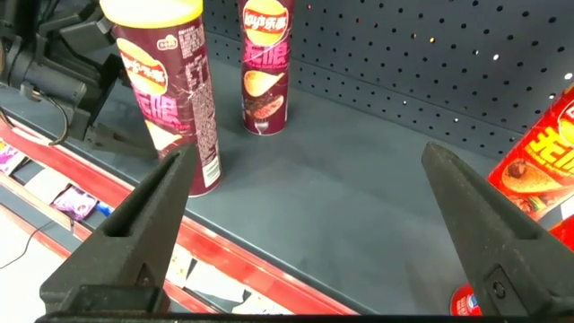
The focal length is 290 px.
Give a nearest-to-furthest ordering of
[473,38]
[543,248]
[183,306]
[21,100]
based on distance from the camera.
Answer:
[543,248] → [473,38] → [21,100] → [183,306]

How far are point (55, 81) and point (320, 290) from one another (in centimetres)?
33.2

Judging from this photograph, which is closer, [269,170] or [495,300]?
[495,300]

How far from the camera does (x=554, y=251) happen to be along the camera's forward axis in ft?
0.238

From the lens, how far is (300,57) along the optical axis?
1.568 feet

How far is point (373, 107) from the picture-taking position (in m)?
0.472

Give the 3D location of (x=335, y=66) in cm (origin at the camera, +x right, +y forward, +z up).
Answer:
(7.9, 45.8, 14.8)

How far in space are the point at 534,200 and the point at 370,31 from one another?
0.903 ft

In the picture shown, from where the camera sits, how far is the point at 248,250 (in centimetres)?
30.7

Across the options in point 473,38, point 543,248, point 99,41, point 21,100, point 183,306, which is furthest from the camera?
point 183,306

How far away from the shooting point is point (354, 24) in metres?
0.406

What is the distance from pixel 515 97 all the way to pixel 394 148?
15.7cm

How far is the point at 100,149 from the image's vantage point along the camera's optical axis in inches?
12.97

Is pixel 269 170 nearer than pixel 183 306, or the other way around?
pixel 269 170

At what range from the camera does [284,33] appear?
320mm

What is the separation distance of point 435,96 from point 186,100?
0.343 meters

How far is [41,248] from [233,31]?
4.086ft

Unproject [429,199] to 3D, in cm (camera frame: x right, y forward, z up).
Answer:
(17.9, 36.7, -4.7)

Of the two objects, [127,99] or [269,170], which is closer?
[269,170]

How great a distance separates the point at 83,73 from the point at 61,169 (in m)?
0.171

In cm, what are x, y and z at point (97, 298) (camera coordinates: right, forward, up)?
(-3.9, 6.1, -2.8)

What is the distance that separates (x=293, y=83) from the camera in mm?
512

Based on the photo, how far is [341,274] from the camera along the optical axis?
291 mm
